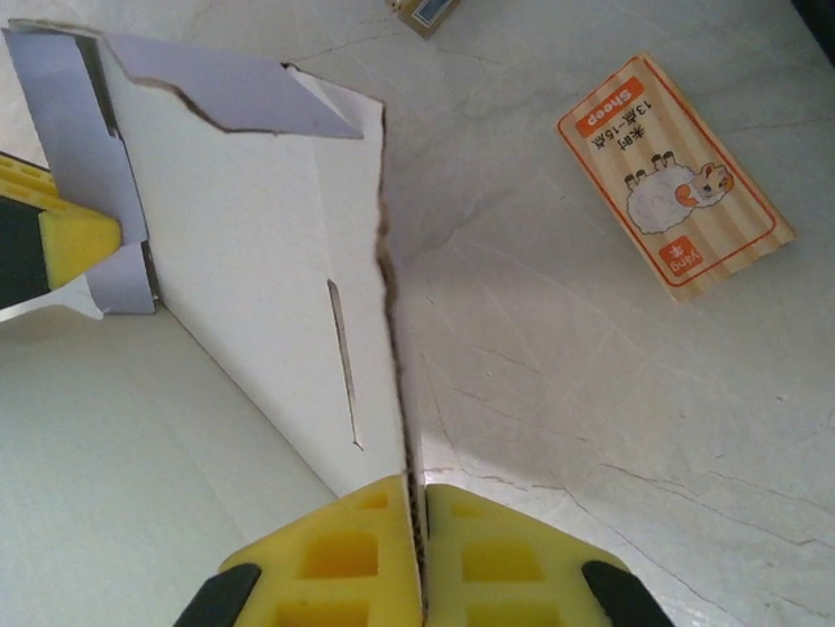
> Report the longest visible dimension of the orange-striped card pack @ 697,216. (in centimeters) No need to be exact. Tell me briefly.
About 6 cm, I think.
